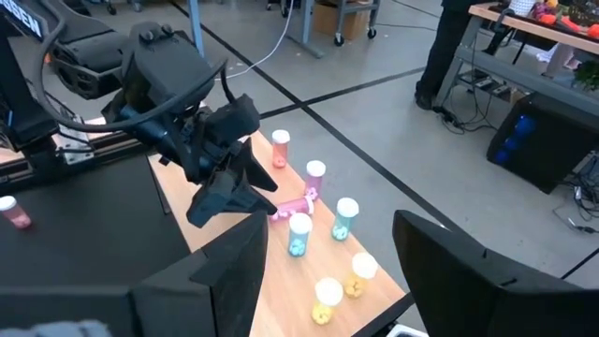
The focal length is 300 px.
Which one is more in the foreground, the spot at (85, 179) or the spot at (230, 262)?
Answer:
the spot at (230, 262)
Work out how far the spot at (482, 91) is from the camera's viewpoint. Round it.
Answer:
256 cm
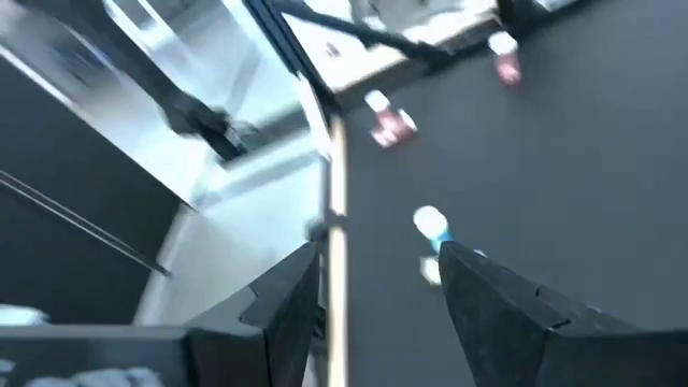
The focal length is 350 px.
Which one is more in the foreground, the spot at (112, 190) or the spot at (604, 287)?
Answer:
the spot at (604, 287)
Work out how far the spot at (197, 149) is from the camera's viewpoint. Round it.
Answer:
310 cm
